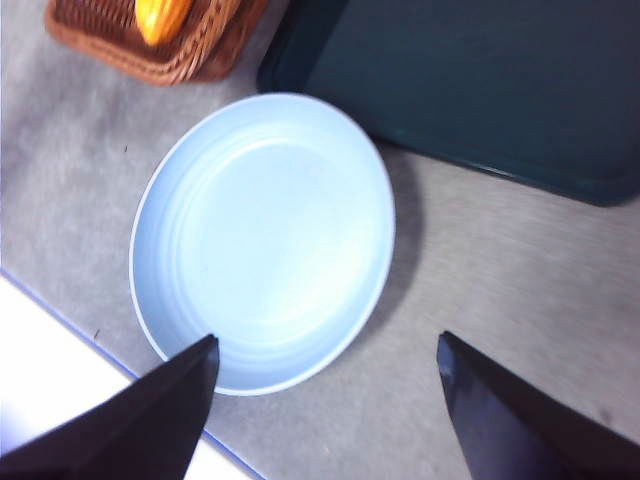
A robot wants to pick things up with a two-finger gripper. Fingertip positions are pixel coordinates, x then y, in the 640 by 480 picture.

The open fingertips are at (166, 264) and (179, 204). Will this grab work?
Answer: No

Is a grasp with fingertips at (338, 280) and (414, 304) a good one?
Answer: Yes

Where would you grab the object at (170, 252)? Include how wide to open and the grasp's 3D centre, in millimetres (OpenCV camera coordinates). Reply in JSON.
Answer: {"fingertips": [[303, 310], [378, 368]], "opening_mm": 58, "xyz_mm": [7, 59, 267]}

